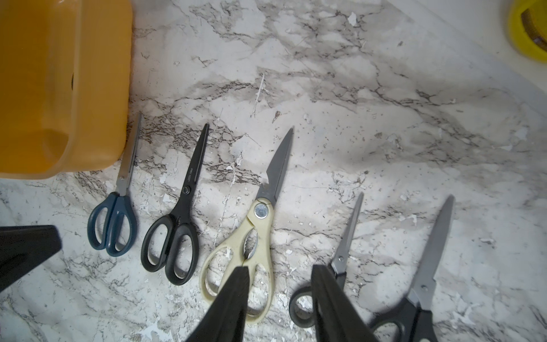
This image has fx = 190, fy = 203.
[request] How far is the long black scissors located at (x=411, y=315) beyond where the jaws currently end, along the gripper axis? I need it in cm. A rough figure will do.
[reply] 4cm
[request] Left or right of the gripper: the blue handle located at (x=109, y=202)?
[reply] left
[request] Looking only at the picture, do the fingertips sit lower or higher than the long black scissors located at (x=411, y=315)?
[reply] higher
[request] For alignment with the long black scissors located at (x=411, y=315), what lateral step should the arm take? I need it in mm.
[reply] 122mm right
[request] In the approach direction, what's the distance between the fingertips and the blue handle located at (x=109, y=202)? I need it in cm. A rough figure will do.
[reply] 13cm
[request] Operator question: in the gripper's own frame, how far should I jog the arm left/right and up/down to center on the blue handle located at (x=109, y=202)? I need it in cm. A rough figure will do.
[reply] 21cm left / 5cm down
